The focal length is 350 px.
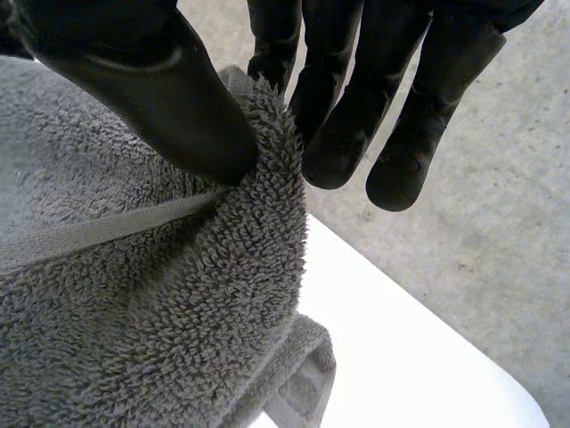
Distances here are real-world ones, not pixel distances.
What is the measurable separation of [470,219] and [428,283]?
5.78 inches

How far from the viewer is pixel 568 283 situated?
1.998 ft

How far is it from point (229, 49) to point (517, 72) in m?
0.583

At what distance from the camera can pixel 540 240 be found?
61.8 centimetres

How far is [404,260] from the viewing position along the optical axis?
70.9 cm

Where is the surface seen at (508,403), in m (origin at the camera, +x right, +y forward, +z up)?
(0.377, 0.579, -0.321)

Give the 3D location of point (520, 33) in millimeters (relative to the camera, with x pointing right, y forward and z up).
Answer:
(411, 598, 305)

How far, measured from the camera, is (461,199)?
2.160ft

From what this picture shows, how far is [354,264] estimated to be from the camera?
2.247 ft

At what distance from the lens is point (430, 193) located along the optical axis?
2.225 feet

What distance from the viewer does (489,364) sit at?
2.144 ft

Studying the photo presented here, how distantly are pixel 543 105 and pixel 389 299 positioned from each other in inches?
16.87

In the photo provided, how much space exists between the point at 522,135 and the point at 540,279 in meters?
0.260

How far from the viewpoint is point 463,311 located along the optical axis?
0.677 m

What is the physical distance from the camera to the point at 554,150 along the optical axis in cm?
59.7

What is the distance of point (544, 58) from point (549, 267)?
0.362 meters

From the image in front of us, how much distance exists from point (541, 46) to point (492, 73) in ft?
0.258

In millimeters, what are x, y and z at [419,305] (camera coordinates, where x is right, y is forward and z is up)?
(270, 688, -185)
